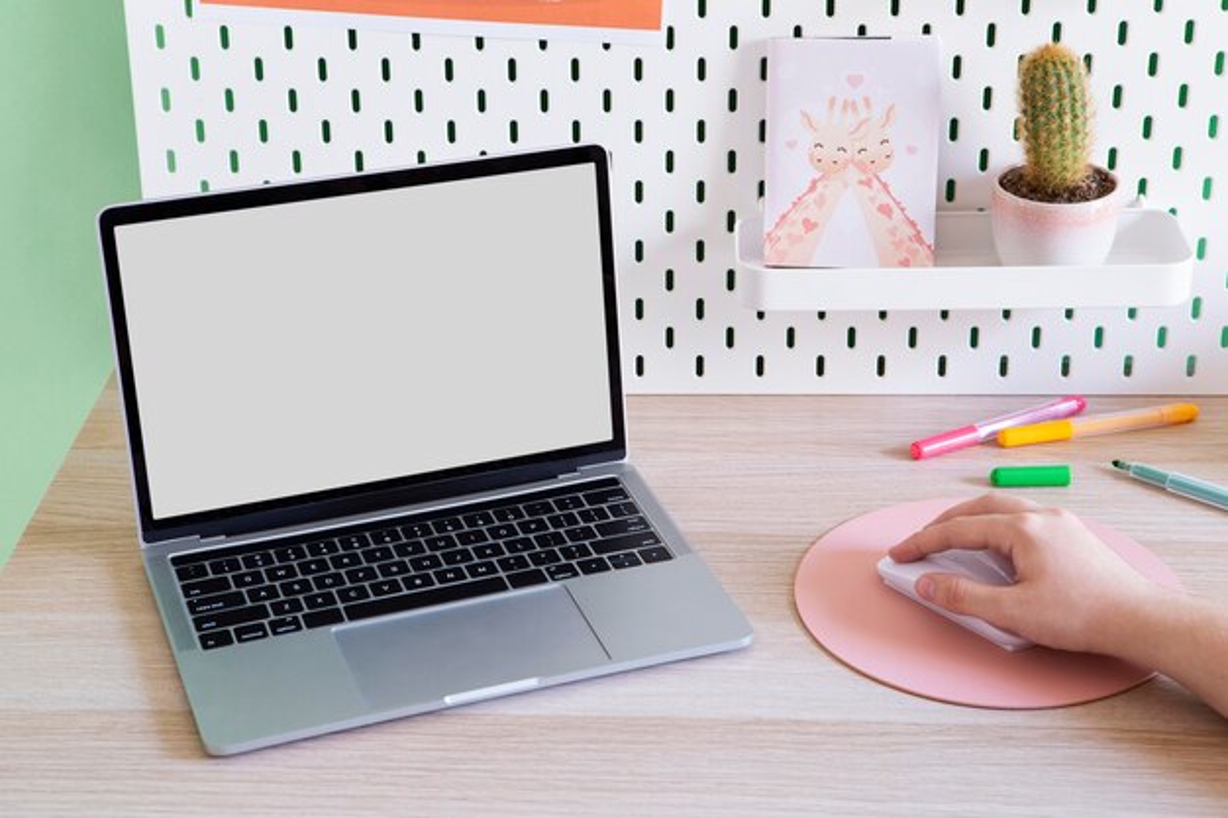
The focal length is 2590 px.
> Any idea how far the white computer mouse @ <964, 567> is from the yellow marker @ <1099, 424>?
About 0.7 ft apart.
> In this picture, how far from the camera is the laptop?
4.9 ft, roughly.
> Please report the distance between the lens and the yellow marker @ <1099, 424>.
Roughly 5.2 ft from the viewpoint.
